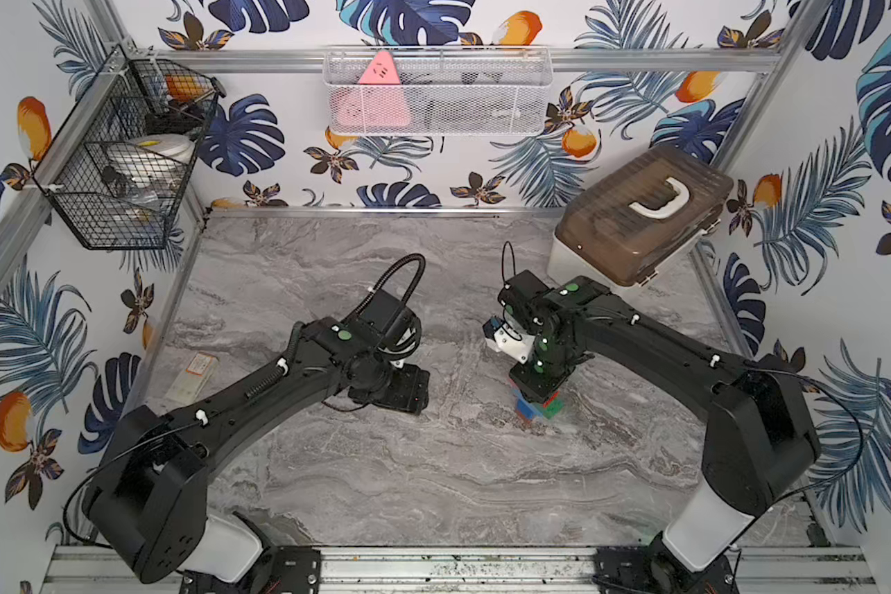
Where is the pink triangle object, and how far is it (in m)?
(371, 102), 0.899 m
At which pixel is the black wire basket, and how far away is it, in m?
(117, 175), 0.840 m
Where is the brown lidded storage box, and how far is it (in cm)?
(639, 221), 92.7 cm
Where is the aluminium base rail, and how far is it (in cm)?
(558, 581), 77.3 cm
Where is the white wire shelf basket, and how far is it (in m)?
(451, 89), 1.035 m
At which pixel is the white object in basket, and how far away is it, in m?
(154, 162), 0.817 m
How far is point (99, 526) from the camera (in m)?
0.448
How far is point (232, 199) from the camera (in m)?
1.265
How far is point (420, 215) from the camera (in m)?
1.285
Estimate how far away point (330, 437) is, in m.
0.899
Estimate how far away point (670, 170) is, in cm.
102.9
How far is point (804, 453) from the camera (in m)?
0.486
